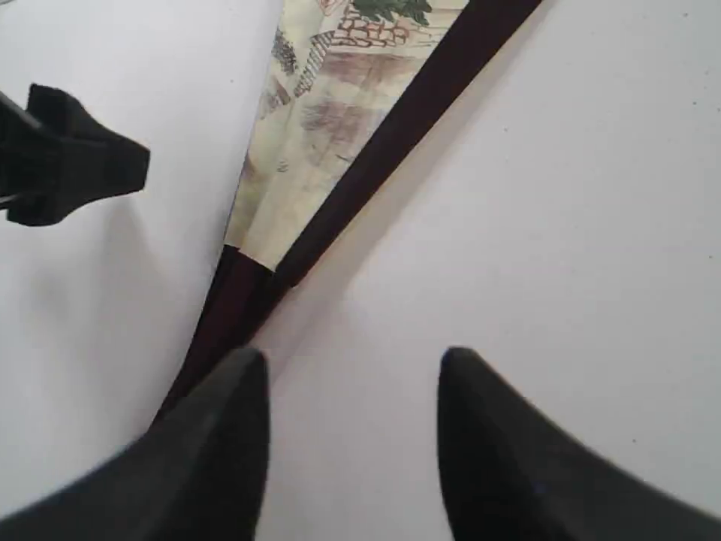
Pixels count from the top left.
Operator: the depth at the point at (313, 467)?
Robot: 30.8 centimeters
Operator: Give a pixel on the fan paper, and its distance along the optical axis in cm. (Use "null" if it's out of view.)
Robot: (320, 128), 32.0 centimeters
